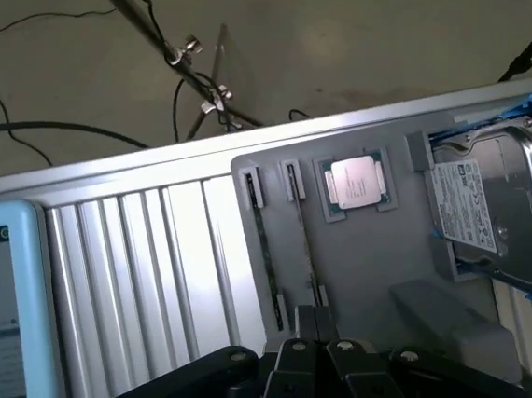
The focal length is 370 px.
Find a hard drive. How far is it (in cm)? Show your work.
Location: (490, 193)
Endpoints: (475, 129), (509, 282)
Apparent span = √((509 − 475)² + (282 − 129)²) = 157 px
Real span ≈ 9.9 cm
Depth = focal length × real span ÷ apparent span = 370 × 9.9 ÷ 157 = 23.3 cm
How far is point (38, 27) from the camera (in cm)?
119.7
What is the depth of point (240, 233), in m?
0.334
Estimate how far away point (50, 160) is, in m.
1.199
